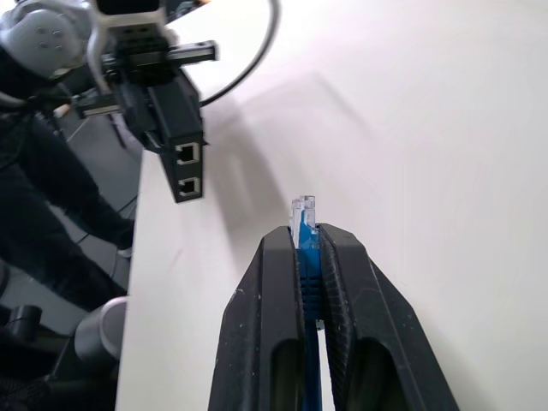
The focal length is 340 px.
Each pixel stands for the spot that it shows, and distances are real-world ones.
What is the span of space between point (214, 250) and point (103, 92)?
12.8 centimetres

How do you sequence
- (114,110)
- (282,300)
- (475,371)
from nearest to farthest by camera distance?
(282,300)
(475,371)
(114,110)

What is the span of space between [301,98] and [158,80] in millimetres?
147

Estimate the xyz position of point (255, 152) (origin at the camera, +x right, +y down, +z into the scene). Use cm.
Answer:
(-1.3, -4.5, 28.7)

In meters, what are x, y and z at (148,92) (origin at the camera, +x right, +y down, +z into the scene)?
(-0.069, -0.065, 0.190)

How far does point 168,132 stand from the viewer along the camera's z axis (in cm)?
17.0

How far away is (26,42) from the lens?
25.5cm

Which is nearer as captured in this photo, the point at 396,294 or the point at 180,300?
the point at 396,294

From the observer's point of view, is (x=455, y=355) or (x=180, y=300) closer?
(x=455, y=355)

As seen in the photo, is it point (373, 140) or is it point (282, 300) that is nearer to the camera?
point (282, 300)

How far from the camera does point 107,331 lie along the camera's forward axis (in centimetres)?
39.3

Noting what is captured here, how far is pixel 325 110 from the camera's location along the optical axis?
287 mm

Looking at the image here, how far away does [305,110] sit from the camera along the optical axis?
297mm

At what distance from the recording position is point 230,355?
2.34 inches

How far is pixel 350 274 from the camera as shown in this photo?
2.76 inches

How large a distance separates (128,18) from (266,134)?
13.9cm

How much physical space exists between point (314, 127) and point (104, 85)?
0.517 feet

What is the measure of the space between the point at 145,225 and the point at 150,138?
118mm

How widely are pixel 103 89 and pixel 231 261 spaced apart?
0.457ft

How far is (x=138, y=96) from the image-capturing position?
18.9 cm

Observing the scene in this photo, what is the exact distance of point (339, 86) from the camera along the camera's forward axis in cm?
29.9

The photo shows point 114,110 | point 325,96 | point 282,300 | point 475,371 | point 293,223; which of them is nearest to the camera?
point 282,300

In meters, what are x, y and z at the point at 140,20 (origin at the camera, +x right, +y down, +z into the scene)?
(-0.075, -0.108, 0.194)
